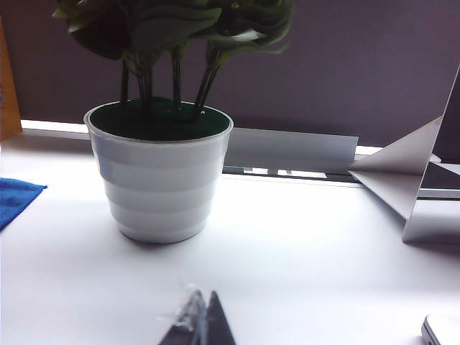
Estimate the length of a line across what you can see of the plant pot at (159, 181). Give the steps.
Actual span: about 12.7 cm
Edges: (99, 171), (219, 177)
Span in the image = sqrt((219 - 99)^2 + (177 - 171)^2) = 120 px
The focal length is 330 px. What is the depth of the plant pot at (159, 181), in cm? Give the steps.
Depth = focal length * actual span / span in the image = 330 * 12.7 / 120 = 34.9 cm
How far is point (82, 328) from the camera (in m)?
0.271
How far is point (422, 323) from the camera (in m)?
0.287
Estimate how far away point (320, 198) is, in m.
0.512
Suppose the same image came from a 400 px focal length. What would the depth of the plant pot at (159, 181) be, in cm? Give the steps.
Depth = focal length * actual span / span in the image = 400 * 12.7 / 120 = 42.3 cm
